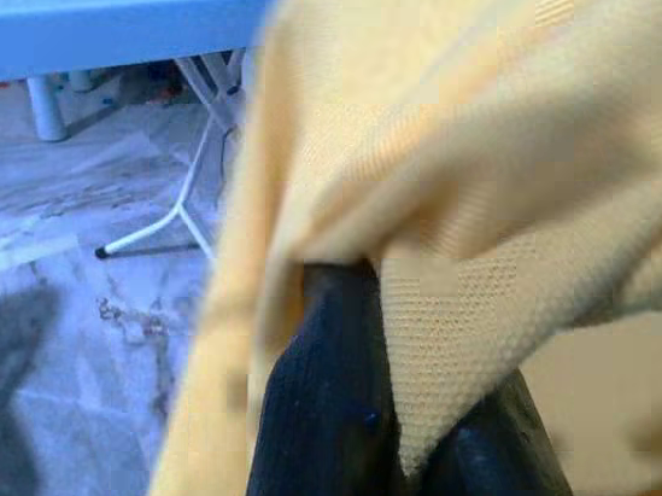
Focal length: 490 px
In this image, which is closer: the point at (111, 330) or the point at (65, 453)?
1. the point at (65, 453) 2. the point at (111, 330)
1.
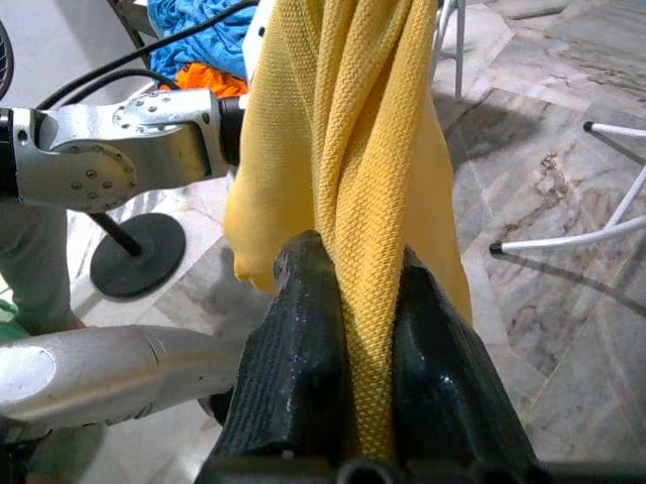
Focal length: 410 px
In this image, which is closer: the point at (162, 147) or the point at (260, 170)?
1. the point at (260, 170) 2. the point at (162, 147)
1.
